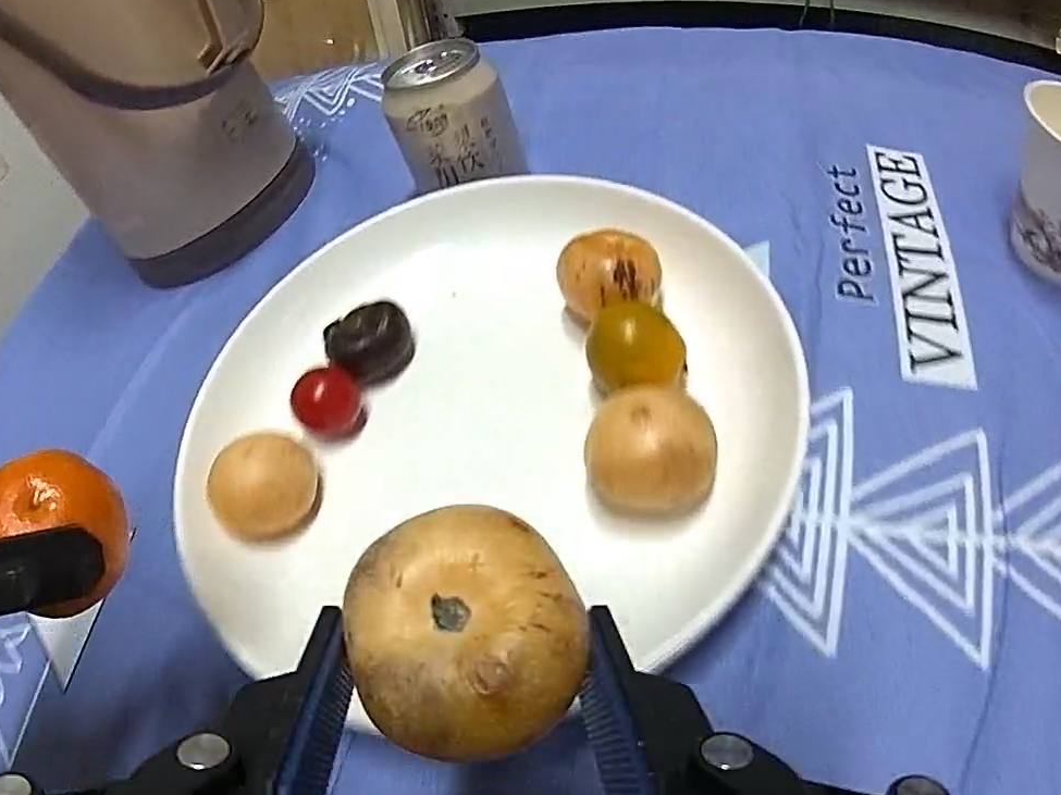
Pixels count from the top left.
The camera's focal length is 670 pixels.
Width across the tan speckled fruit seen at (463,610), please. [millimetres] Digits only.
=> 40
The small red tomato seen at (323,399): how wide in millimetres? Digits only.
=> 31
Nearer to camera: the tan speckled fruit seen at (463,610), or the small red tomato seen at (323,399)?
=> tan speckled fruit
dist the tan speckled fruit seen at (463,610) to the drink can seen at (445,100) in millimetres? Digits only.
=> 278
